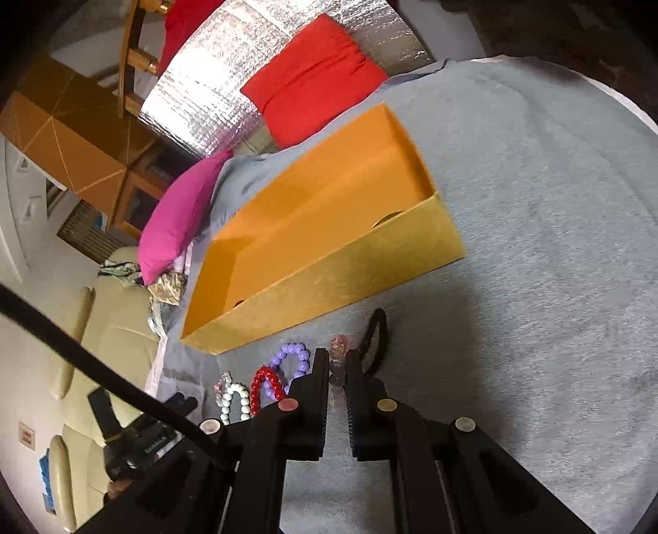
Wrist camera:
camera depth of the spot at <174, 269>:
28.3in
closest between the spot at <440, 438> and the spot at <306, 112>:
The spot at <440, 438>
closest to lens, the spot at <321, 480> or the spot at <364, 433>:
The spot at <364, 433>
